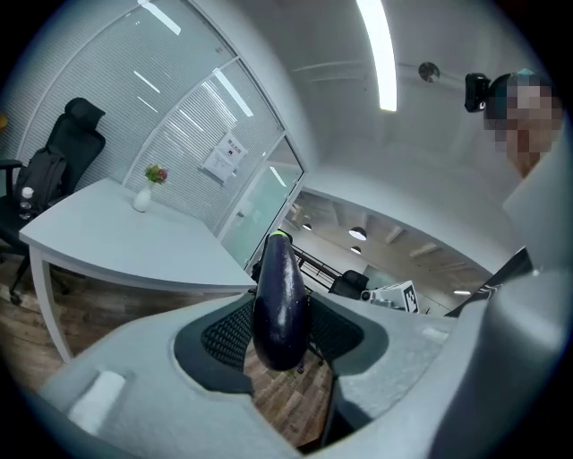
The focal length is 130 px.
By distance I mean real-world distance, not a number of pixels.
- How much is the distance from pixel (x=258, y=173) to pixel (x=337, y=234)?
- Roughly 5.10 meters in a straight line.
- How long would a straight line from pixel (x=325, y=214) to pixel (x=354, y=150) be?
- approx 3.52 meters
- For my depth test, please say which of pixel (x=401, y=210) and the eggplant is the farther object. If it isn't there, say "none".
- The farther one is pixel (x=401, y=210).
